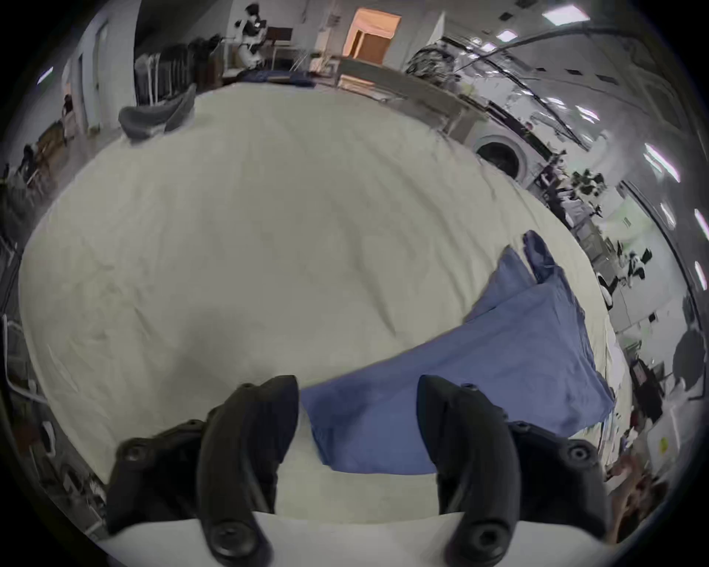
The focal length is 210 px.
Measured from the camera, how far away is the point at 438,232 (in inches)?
10.94

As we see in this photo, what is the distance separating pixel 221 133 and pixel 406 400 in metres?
0.470

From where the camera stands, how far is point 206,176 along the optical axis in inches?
8.16

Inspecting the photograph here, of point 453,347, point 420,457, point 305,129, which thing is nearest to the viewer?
point 420,457

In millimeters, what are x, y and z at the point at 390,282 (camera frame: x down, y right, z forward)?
(-2, 36, 213)

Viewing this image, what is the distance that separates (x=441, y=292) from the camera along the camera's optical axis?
229 millimetres

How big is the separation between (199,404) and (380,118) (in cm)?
71.1

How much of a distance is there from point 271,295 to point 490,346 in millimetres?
246

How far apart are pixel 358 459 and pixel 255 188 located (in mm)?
296

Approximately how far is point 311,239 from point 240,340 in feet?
0.388

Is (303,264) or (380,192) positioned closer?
(303,264)

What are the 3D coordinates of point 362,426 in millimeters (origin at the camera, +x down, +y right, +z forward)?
(113, 6, 143)

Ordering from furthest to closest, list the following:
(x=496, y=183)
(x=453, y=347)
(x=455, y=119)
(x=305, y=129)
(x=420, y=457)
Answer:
(x=455, y=119) > (x=496, y=183) > (x=305, y=129) > (x=453, y=347) > (x=420, y=457)

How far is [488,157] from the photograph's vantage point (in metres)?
1.062

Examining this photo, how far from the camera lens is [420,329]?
0.199 meters

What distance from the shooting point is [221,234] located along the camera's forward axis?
181 mm

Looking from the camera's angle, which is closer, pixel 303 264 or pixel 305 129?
pixel 303 264

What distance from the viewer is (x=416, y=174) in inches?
13.57

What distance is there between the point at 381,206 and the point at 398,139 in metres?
0.295

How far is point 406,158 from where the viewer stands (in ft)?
1.209

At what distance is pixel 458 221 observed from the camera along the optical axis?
0.312 meters

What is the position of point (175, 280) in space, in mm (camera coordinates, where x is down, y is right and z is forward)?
(-3, -165, 148)

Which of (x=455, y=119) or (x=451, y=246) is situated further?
(x=455, y=119)
